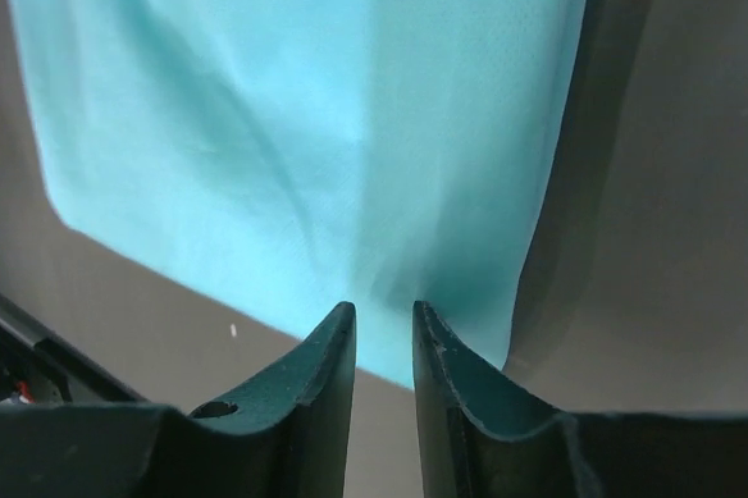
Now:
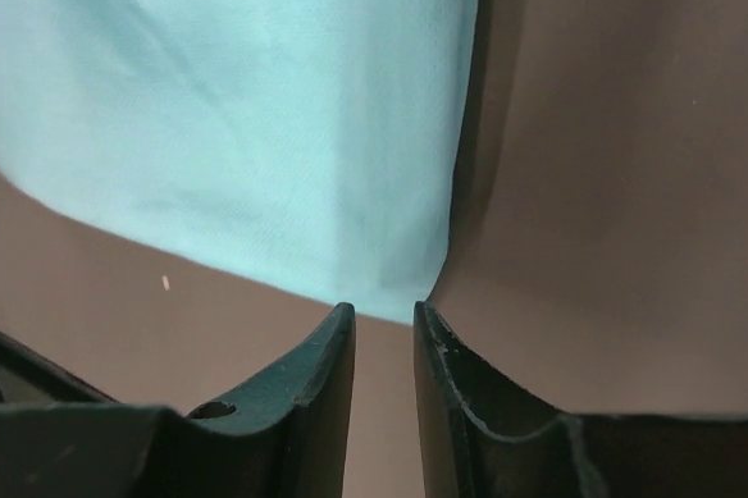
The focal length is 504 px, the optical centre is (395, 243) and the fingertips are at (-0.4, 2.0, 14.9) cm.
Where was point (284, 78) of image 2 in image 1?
[362, 171]
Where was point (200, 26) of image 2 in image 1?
[288, 116]
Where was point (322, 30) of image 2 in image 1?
[403, 135]
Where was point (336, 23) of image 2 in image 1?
[416, 134]
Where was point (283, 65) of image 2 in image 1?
[362, 161]
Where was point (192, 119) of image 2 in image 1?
[266, 198]
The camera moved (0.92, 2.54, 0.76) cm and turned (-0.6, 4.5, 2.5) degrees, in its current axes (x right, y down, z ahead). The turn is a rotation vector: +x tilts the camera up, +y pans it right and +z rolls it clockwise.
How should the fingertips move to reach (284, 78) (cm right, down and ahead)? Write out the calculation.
Match in image 1: (362, 171)
Lens distortion: small
Corrected for the turn = (362, 171) rotated by (0.6, -4.5, -2.5) degrees = (319, 167)
Shift in y = 167 - 78 = 89 px
Pixels from centre = 167 - 243 = -76 px
Depth = (focal length * move down - pixels from centre * move ahead) / shift = (504 * 2.54 - (-76) * 0.76) / 89 = (1280.16 - (-57.76)) / 89 = 1337.92 / 89 = 15.0 cm
Right of the camera = (x - centre x) * depth / focal length = (284 - 395) * 15.0 / 504 = -3.3 cm
Down from the camera = (y - centre y) * depth / focal length = (78 - 243) * 15.0 / 504 = -4.9 cm
Offset = (right, down, depth) - fingertips = (-3.3, -4.9, 15.0) - (-0.4, 2.0, 14.9) = (-2.9, -6.9, 0.1) cm
If I closed now, would that point be between the fingertips? no
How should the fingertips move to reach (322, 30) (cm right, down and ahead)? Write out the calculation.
Match in image 1: (403, 135)
Lens distortion: small
Corrected for the turn = (403, 135) rotated by (0.6, -4.5, -2.5) degrees = (358, 130)
Shift in y = 130 - 30 = 100 px
Pixels from centre = 130 - 243 = -113 px
Depth = (focal length * move down - pixels from centre * move ahead) / shift = (504 * 2.54 - (-113) * 0.76) / 100 = (1280.16 - (-85.88)) / 100 = 1366.04 / 100 = 13.7 cm
Right of the camera = (x - centre x) * depth / focal length = (322 - 395) * 13.7 / 504 = -2.0 cm
Down from the camera = (y - centre y) * depth / focal length = (30 - 243) * 13.7 / 504 = -5.8 cm
Offset = (right, down, depth) - fingertips = (-2.0, -5.8, 13.7) - (-0.4, 2.0, 14.9) = (-1.6, -7.8, -1.2) cm
If I closed now, would that point be between the fingertips? no
